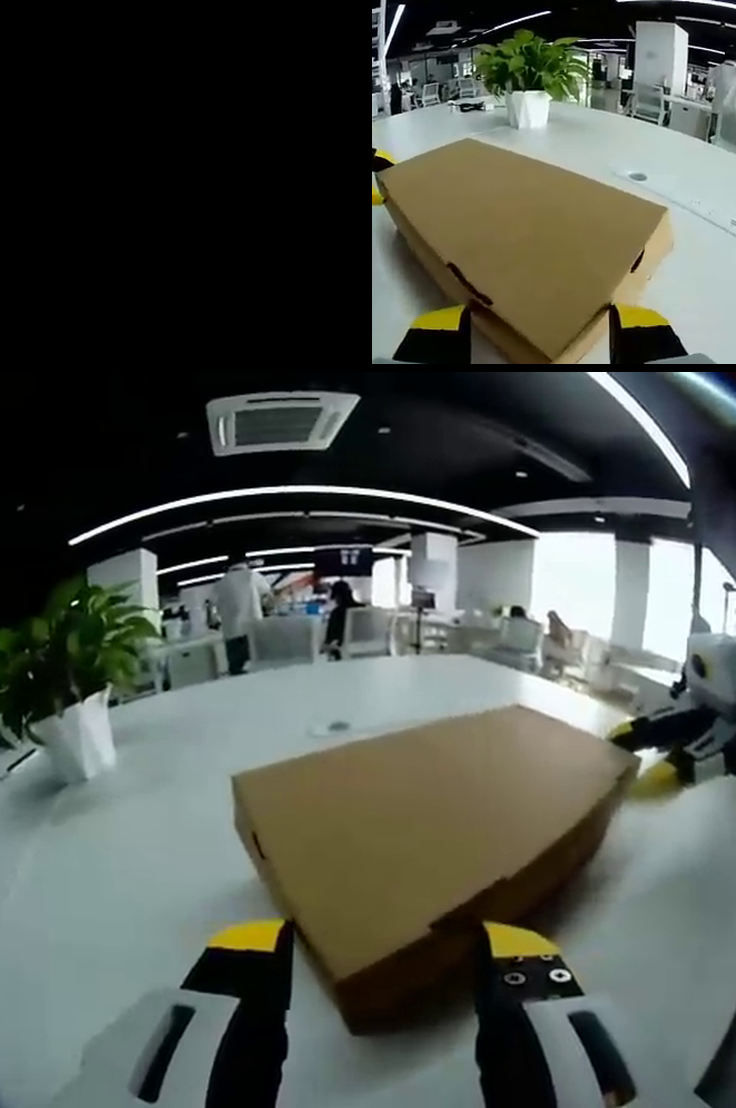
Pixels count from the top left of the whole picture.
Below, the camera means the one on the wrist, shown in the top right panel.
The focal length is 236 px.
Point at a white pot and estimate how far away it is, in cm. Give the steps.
Location: (527, 109)
Edge pixels: (507, 108), (549, 110)
Apparent size = √((549 − 507)² + (110 − 108)²) = 42 px
Physical size ≈ 13.6 cm
Distance = focal length × physical size ÷ apparent size = 236 × 13.6 ÷ 42 = 76.4 cm
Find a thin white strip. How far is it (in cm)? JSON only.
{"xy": [694, 206], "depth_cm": 34.7}
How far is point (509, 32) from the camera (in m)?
5.317
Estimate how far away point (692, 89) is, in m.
4.144
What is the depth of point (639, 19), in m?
3.872
